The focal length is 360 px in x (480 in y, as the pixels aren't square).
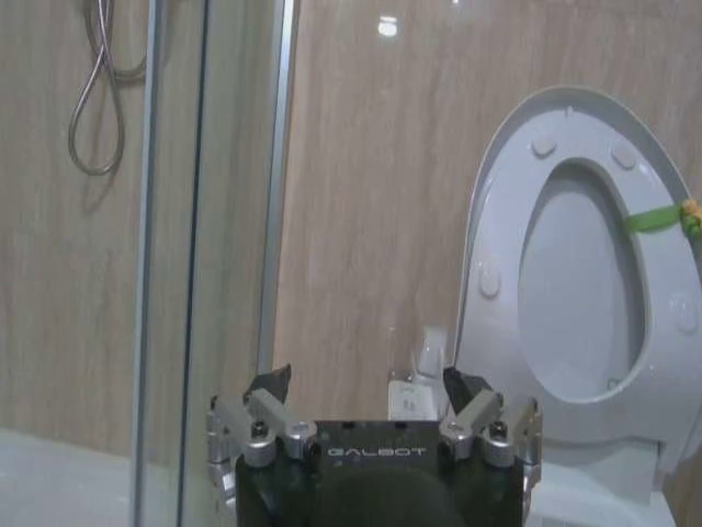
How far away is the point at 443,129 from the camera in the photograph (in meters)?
0.868

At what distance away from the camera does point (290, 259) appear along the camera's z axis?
88.9 cm

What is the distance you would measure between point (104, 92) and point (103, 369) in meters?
0.554

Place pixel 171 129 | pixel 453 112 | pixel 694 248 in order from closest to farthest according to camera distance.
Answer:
pixel 171 129
pixel 694 248
pixel 453 112

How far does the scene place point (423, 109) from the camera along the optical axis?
0.871m

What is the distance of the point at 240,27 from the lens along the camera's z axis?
624 millimetres

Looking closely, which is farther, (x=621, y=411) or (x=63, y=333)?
(x=63, y=333)

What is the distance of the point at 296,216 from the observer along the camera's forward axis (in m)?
0.890

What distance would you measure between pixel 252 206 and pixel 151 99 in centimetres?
36.0

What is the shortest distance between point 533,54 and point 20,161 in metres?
1.340

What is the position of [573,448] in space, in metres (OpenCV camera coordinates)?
(0.338, 0.214, 0.533)

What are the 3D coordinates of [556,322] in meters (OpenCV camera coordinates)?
(0.353, 0.077, 0.606)

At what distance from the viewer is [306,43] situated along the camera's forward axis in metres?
0.884

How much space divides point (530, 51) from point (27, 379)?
4.734 feet

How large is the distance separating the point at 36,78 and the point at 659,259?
56.27 inches

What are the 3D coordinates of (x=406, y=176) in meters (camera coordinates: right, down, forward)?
(0.130, -0.163, 0.874)

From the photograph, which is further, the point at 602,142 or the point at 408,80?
the point at 408,80

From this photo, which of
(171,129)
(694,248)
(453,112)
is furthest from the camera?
(453,112)

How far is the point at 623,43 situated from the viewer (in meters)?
0.822

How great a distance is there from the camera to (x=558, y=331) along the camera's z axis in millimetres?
604

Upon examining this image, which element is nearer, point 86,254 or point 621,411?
point 621,411

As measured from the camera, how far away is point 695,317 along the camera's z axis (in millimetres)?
518

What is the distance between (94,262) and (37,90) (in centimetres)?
37.2
